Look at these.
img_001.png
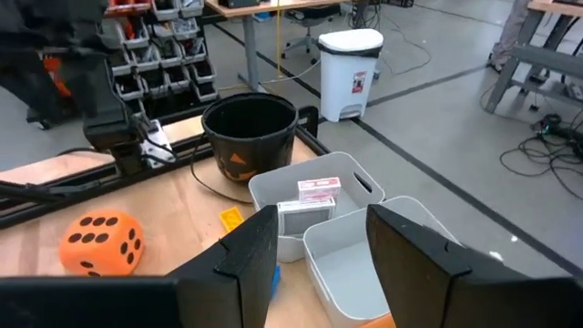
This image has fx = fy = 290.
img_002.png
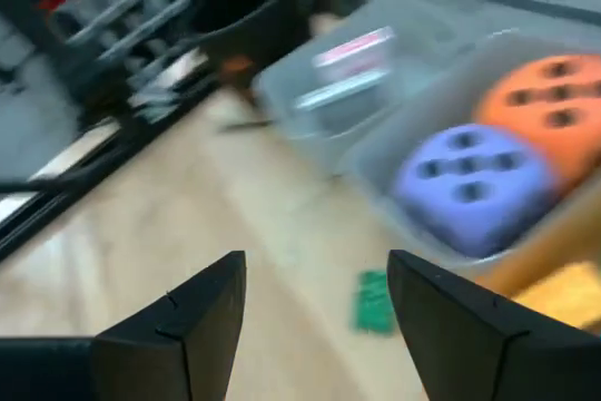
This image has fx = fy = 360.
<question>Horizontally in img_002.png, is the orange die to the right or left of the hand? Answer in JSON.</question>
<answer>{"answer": "right"}</answer>
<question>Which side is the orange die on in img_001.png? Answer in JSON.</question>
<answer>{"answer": "left"}</answer>
